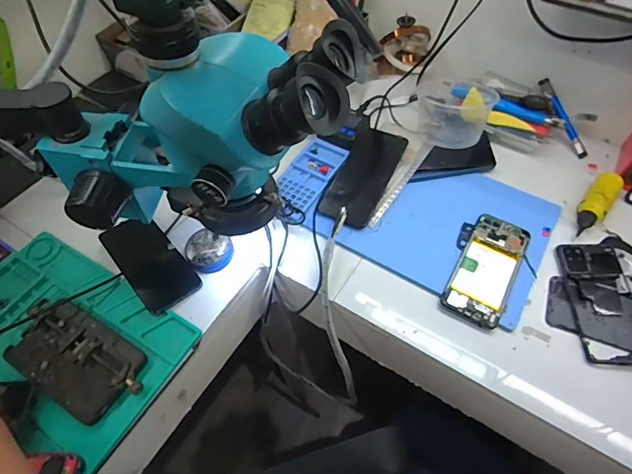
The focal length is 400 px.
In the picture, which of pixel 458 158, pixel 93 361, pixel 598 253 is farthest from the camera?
pixel 458 158

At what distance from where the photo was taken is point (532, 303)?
0.499m

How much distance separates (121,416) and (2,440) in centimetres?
13.7

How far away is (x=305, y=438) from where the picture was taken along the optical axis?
1.135 metres

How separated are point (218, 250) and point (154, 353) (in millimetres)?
152

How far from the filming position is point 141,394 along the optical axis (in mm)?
453

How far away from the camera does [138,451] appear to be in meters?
0.486

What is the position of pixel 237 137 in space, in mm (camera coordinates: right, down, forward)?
(-60, -76, 311)

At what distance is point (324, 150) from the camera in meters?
0.648

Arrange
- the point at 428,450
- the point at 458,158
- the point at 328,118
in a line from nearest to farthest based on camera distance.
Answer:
the point at 328,118
the point at 458,158
the point at 428,450

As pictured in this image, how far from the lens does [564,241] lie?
0.540 meters

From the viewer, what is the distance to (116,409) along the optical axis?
1.454 feet

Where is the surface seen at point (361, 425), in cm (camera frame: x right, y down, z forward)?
(12.9, 53.1, 113.4)

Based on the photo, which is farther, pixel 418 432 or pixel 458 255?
pixel 418 432

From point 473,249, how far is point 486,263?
2.5cm

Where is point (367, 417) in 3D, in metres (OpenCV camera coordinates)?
(0.145, 0.508, 1.130)

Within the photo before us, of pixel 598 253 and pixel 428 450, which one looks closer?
pixel 598 253

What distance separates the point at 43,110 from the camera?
14.65 inches

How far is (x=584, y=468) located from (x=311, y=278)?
380 millimetres

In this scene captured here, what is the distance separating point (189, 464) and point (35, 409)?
0.755 metres

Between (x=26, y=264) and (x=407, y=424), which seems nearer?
(x=26, y=264)

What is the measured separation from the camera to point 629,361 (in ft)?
1.459

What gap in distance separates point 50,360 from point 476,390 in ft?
1.603
